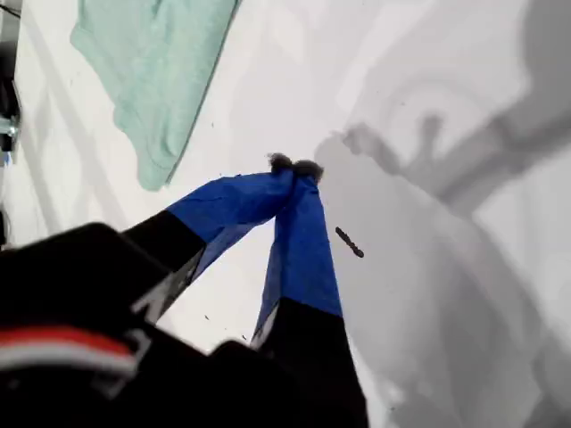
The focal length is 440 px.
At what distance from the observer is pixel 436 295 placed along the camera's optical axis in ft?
0.539

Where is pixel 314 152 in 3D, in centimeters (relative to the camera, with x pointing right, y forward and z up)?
(1.5, 20.0, 2.8)

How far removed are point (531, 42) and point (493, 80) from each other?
0.047 feet

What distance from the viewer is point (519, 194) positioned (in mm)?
139

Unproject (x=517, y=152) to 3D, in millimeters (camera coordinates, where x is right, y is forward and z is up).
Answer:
(73, 138, 19)

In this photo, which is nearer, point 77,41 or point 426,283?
point 426,283

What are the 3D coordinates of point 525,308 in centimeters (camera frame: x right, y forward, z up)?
(7.8, 14.3, -3.1)

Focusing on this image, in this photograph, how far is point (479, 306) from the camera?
153 millimetres

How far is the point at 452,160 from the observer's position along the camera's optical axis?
15.3 cm

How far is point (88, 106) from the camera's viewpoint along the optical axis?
0.420m

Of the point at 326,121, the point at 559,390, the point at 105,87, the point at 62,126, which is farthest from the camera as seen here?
the point at 62,126

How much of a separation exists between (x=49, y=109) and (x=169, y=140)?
0.316 m

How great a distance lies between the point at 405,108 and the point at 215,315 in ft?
0.590

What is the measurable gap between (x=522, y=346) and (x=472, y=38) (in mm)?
102

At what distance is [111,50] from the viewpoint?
35.4 centimetres

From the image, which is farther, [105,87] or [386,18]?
[105,87]

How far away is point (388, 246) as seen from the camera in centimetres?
17.7

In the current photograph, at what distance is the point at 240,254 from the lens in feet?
0.830

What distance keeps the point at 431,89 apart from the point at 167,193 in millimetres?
213

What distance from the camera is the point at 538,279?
139mm

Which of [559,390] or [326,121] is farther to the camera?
[326,121]

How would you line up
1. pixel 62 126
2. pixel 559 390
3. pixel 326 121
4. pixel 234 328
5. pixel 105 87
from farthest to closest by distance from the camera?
pixel 62 126 → pixel 105 87 → pixel 234 328 → pixel 326 121 → pixel 559 390

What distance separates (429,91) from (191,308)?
0.705 feet
